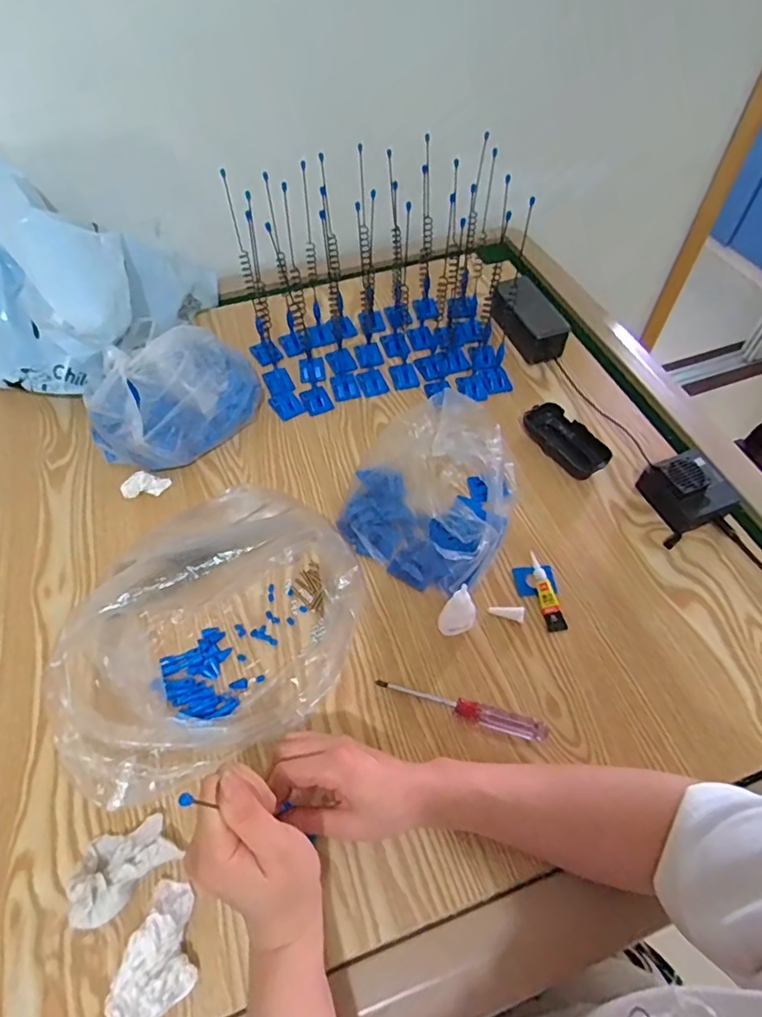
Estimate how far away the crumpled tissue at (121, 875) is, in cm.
40.5
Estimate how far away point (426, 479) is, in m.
0.551
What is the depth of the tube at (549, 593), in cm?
54.8
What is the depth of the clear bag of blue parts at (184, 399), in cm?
64.2
